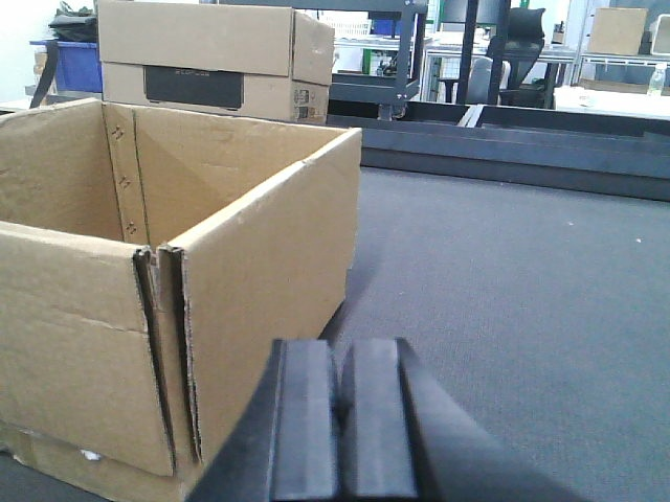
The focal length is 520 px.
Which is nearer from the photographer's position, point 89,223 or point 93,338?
point 93,338

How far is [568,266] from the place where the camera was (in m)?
0.659

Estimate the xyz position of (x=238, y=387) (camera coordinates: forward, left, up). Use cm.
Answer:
(32.7, 6.0, -9.6)

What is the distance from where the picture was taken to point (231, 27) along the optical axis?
39.80 inches

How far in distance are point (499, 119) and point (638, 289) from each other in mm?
1129

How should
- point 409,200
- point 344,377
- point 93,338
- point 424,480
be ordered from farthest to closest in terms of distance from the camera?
point 409,200 > point 93,338 > point 344,377 > point 424,480

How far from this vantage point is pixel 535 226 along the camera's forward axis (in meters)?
0.782

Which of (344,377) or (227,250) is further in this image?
(227,250)

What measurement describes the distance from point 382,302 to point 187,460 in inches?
12.38

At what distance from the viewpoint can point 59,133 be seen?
0.521 m

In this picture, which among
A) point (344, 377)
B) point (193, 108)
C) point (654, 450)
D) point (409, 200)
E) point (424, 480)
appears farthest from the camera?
point (193, 108)

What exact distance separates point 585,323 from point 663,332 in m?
0.074

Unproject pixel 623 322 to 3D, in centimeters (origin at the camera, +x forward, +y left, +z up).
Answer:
(54.3, -30.2, -9.2)

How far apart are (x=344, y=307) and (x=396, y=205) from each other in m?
0.336

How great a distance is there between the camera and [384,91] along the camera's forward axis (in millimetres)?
1571

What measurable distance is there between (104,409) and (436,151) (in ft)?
2.716

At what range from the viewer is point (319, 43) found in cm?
111.4

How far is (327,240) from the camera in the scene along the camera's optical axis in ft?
1.491

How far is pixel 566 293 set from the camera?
0.596 metres

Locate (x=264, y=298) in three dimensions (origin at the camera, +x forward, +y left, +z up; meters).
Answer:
(0.342, 0.046, -0.042)

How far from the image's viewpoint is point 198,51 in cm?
104.9

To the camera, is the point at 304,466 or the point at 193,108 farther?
the point at 193,108

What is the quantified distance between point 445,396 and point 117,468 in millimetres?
291
